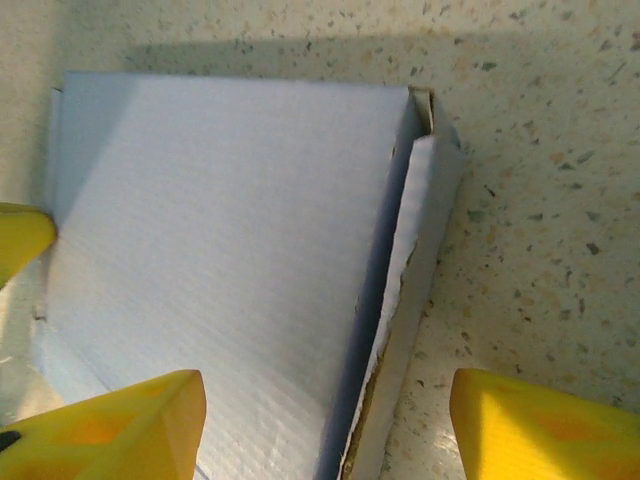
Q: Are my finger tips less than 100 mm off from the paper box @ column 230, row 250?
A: Yes
